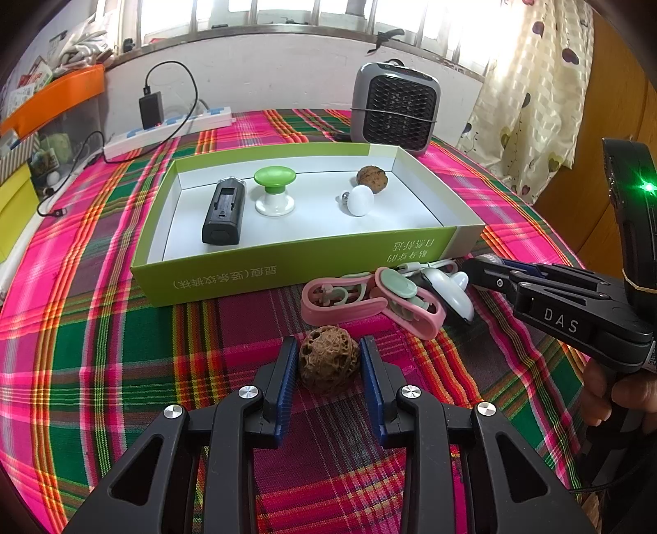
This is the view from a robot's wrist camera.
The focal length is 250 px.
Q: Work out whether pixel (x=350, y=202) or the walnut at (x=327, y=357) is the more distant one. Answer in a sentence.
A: Of pixel (x=350, y=202) and the walnut at (x=327, y=357), the more remote from the camera is pixel (x=350, y=202).
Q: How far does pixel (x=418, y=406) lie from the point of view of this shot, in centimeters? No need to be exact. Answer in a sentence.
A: Relative to the camera, pixel (x=418, y=406) sits at a depth of 7 cm.
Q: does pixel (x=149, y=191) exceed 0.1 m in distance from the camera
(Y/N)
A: Y
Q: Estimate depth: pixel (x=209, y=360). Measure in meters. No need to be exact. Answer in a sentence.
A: The z-distance from the camera to pixel (x=209, y=360) is 0.12 m.
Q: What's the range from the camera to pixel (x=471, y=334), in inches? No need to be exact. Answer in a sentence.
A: Pixel (x=471, y=334) sits 6 in from the camera.
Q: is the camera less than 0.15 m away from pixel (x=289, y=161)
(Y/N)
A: N
